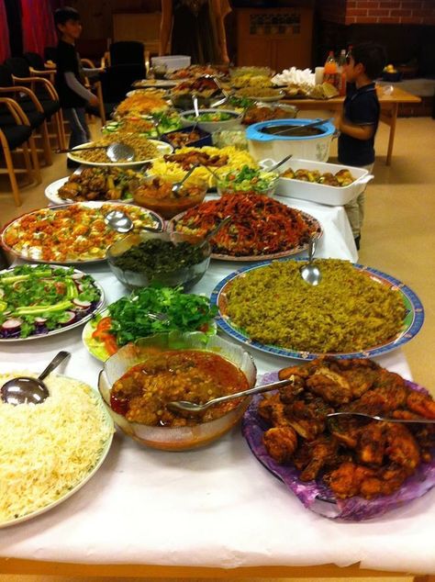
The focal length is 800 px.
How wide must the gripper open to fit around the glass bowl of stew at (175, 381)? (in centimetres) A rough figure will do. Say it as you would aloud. twenty-five centimetres
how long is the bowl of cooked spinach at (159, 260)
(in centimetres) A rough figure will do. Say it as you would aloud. twenty-one centimetres
